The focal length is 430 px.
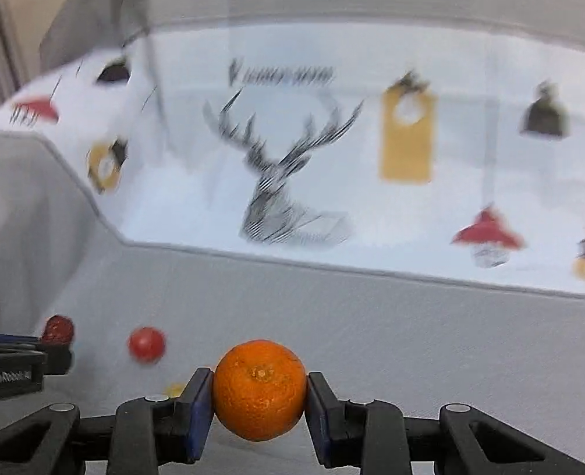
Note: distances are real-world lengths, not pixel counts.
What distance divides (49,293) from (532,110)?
1.855 ft

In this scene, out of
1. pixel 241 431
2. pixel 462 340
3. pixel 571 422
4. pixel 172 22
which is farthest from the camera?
pixel 172 22

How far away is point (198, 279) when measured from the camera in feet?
1.420

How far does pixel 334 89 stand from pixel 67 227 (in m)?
0.338

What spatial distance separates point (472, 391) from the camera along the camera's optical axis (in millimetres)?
313

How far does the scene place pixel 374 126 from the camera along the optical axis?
49.3 cm

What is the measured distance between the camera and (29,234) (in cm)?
37.0

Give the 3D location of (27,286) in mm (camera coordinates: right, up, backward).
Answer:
(-255, -43, -368)

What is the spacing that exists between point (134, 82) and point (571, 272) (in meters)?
0.579

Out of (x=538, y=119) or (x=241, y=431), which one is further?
(x=538, y=119)

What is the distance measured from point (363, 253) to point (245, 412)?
337 millimetres

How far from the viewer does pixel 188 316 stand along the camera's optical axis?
1.289ft

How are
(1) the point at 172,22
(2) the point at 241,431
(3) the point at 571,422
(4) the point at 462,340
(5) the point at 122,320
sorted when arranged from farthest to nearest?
(1) the point at 172,22
(5) the point at 122,320
(4) the point at 462,340
(3) the point at 571,422
(2) the point at 241,431

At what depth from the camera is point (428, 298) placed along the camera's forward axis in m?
0.397

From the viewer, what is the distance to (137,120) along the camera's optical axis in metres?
0.528

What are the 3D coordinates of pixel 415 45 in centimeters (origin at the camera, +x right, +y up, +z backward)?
(14.5, 22.4, -46.3)

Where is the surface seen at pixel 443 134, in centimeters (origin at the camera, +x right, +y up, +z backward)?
(17.3, 12.0, -47.3)

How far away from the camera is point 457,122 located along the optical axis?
46.7 centimetres

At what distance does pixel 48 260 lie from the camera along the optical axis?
1.291ft

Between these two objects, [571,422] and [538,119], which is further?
[538,119]

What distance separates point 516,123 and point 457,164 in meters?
0.089

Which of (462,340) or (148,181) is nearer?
(462,340)

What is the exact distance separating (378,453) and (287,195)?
17.50 inches
